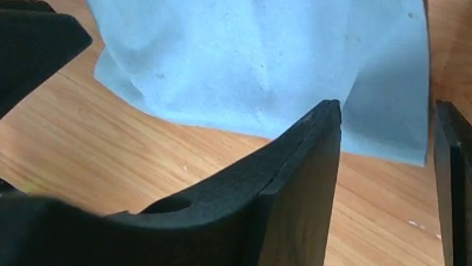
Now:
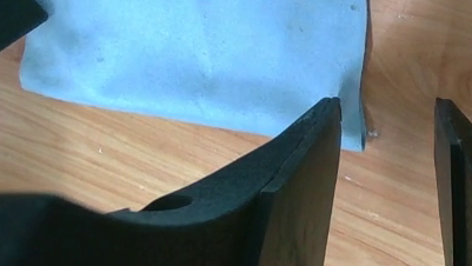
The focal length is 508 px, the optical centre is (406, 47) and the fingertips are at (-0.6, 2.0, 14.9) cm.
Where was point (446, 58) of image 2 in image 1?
out of view
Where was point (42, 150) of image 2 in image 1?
[127, 156]
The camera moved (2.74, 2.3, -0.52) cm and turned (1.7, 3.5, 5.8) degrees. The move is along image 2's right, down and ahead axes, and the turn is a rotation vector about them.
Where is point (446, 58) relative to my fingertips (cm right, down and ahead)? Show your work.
Same point in image 1: out of view, so can't triangulate
Depth by eye ≈ 14.7 cm
Right of the camera = (x − centre x) × depth / focal length = (446 − 406) × 14.7 / 508 = 1.2 cm
Down from the camera = (y − centre y) × depth / focal length = (58 − 47) × 14.7 / 508 = 0.3 cm
From the fingertips = (right, down, depth) − fingertips = (1.2, 0.3, 14.7) − (-0.6, 2.0, 14.9) = (1.8, -1.7, -0.2) cm
Is that point where the fingertips would close? maybe
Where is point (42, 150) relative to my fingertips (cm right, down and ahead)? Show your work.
Same point in image 1: (127, 156)
Lens distortion: small
Without the rotation = (127, 156) rotated by (-1.7, -3.5, -5.8) degrees = (97, 207)
Parallax in y = 207 − 150 = 57 px
Pixels from centre = 207 − 47 = 160 px
Depth = (focal length × move down − pixels from centre × move ahead) / parallax = (508 × 2.3 − 160 × (-0.52)) / 57 = (1168.4 − (-83.2)) / 57 = 1251.6 / 57 = 22.0 cm
Right of the camera ≈ -16.0 cm
Down from the camera ≈ 4.5 cm
From the fingertips = (right, down, depth) − fingertips = (-16.0, 4.5, 22.0) − (-0.6, 2.0, 14.9) = (-15.4, 2.5, 7.1) cm
Is that point where the fingertips would close? no
